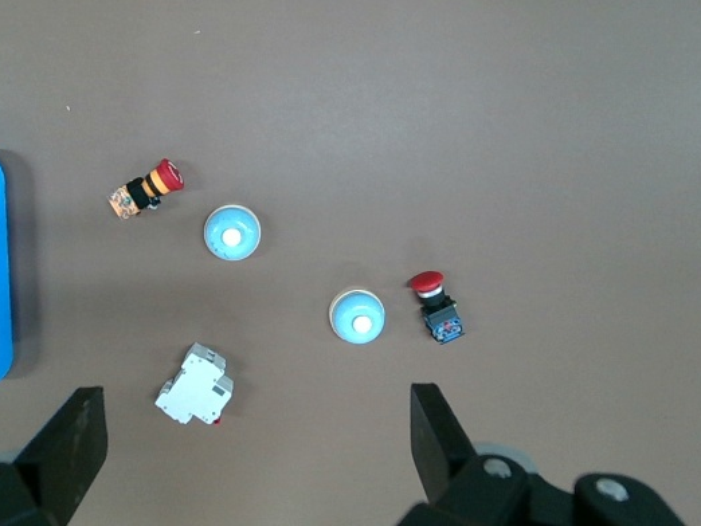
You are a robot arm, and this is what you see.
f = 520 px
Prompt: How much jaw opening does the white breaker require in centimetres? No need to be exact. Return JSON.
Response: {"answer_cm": 7}

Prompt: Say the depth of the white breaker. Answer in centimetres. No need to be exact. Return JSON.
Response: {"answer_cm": 58}

